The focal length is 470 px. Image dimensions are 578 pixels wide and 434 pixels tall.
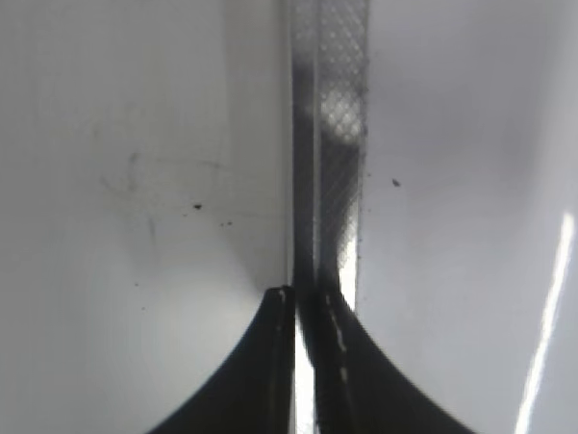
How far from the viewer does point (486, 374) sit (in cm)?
15.0

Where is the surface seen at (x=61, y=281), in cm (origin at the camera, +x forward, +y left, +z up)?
(12.2, 5.8, -1.6)

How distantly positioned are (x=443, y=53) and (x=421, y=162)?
0.086ft

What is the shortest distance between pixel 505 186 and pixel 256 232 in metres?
0.066

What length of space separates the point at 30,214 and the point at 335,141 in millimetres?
75

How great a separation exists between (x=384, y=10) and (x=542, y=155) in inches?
2.20

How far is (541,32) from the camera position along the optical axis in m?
0.109

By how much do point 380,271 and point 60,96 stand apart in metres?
0.090

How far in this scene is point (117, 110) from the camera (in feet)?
0.356

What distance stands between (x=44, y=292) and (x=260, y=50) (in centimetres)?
8.1

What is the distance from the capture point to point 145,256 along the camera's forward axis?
0.123 metres

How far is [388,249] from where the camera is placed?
12.8cm

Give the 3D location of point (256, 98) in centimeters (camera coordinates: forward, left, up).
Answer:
(11.0, 0.8, 2.8)

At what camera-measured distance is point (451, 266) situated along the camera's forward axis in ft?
0.434

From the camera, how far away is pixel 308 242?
0.122 metres

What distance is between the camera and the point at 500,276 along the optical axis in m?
0.136

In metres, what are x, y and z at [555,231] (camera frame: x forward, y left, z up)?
(0.131, -0.073, -0.004)

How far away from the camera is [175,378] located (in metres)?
0.137
